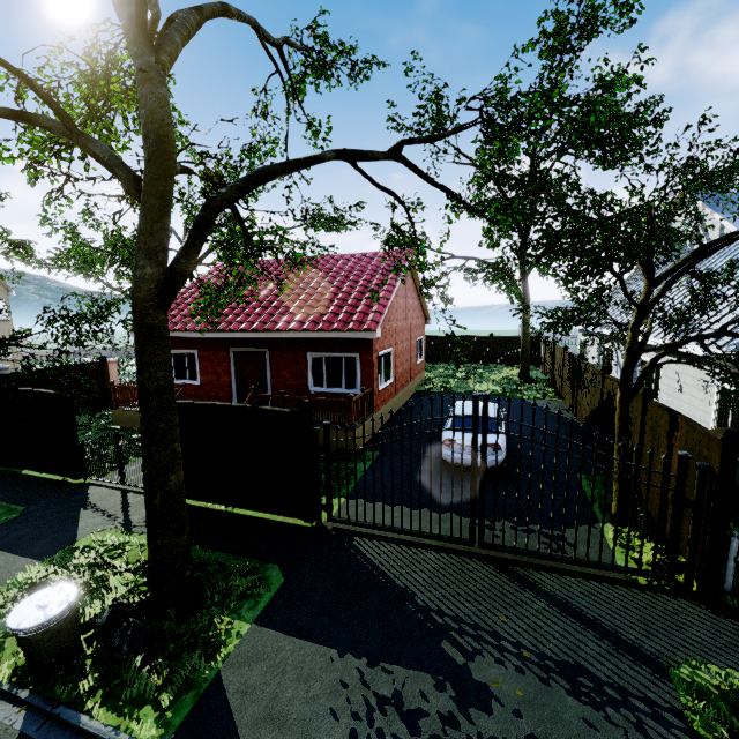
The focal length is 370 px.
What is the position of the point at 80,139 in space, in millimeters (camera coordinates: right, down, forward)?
(-4477, -3565, 5719)

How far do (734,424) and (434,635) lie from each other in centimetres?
816

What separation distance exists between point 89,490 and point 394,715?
30.4 feet

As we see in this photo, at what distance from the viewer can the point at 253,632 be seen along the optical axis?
5242mm

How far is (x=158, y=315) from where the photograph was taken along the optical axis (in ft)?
17.0

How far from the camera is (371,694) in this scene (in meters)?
4.38

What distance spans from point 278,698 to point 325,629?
0.99 m

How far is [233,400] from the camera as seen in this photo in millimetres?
14773

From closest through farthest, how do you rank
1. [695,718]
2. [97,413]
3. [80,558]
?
[695,718], [80,558], [97,413]

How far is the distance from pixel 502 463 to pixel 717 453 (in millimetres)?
4924

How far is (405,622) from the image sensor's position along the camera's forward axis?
532cm

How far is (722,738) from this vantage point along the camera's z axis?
386 cm

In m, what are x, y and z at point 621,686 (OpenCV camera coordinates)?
(2.99, 3.76, 4.38)

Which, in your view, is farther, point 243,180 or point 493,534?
point 493,534

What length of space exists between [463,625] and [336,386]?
897cm

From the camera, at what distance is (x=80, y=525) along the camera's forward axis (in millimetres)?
7910

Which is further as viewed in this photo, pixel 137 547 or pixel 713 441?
pixel 137 547

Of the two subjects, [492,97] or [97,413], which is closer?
[492,97]

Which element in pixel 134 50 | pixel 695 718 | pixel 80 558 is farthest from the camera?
pixel 80 558

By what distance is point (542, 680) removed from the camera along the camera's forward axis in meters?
4.47

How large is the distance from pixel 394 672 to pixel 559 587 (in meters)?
3.05

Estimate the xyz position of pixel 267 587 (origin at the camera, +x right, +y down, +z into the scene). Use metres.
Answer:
(-1.68, 3.58, 6.08)

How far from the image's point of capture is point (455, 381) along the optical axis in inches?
837
